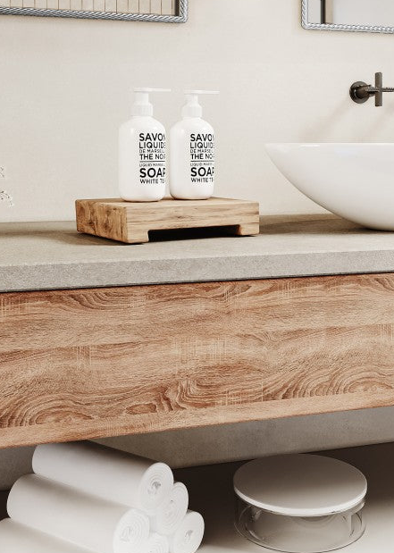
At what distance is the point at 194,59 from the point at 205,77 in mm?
42

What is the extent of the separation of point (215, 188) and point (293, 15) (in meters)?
0.39

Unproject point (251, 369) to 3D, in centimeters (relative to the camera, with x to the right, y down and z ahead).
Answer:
(7, 12, 108)

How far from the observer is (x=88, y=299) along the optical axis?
3.31ft

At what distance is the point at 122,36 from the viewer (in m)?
1.54

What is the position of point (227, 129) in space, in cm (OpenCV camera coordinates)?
(6, -29, 162)

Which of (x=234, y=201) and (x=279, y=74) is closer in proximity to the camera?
(x=234, y=201)

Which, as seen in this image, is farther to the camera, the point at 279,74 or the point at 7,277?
the point at 279,74

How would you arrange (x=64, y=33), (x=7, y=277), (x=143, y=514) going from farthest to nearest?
(x=64, y=33), (x=143, y=514), (x=7, y=277)

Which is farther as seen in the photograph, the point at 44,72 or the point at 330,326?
the point at 44,72

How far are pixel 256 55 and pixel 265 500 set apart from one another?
840 mm

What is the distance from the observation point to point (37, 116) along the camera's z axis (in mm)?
1521

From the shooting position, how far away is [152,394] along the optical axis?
104 centimetres

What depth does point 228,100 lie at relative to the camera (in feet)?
5.30

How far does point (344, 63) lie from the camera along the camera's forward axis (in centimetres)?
167

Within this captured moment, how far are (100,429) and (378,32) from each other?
1.08 meters

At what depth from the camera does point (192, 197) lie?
127 centimetres

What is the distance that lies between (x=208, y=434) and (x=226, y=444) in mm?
46

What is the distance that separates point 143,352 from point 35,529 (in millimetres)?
375

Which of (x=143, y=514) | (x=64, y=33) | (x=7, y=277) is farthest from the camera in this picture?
(x=64, y=33)

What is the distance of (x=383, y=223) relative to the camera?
130 cm

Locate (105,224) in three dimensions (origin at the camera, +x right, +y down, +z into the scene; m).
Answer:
(-0.13, -0.08, 1.21)

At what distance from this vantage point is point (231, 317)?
1.06 m
